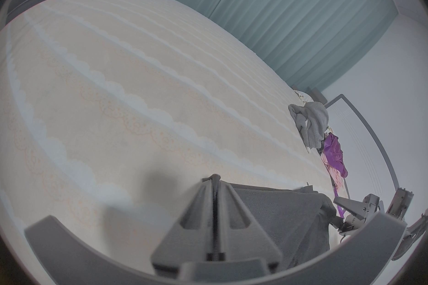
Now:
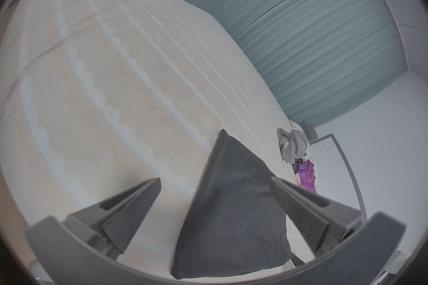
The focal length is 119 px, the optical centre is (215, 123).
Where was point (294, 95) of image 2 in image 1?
[292, 61]
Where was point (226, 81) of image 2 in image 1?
[198, 60]
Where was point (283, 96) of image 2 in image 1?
[282, 65]
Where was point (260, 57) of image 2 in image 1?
[244, 29]
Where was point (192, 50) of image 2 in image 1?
[132, 33]
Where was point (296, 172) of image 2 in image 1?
[320, 152]
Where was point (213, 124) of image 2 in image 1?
[173, 156]
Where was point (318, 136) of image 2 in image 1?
[328, 100]
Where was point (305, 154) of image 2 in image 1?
[327, 128]
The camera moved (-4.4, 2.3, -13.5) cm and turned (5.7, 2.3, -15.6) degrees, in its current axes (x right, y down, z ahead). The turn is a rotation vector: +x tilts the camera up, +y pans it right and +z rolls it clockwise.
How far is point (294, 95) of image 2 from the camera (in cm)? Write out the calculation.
Match in image 1: (292, 61)
Lens distortion: too large to triangulate
Depth ≈ 137.5 cm
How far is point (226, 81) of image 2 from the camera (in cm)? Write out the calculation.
Match in image 1: (198, 60)
Lens distortion: too large to triangulate
Depth ≈ 36.7 cm
